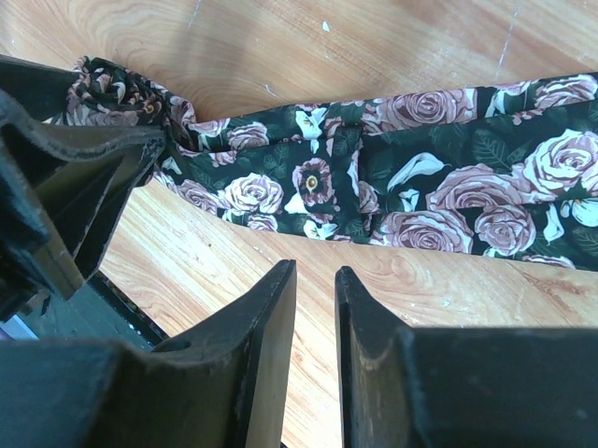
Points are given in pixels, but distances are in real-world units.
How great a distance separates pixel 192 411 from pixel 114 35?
0.239m

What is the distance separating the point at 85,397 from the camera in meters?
0.033

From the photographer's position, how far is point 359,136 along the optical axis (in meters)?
0.162

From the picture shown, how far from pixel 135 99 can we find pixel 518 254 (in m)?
0.188

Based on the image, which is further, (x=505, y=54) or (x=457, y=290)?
(x=457, y=290)

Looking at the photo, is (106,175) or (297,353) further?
(297,353)

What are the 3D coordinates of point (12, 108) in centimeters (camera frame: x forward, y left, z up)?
(9.0, 6.1, 2.5)

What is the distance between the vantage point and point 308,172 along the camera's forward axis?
0.601 feet

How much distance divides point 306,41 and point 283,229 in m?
0.088

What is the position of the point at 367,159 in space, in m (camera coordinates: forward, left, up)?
(0.164, -0.029, 0.027)

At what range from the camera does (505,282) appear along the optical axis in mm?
163

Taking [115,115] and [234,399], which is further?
[115,115]

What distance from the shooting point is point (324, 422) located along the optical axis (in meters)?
0.247

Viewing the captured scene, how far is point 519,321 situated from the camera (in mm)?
165

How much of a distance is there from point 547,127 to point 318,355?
0.541ft

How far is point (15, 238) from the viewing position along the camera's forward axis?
12.4cm

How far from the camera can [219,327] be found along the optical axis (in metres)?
0.087
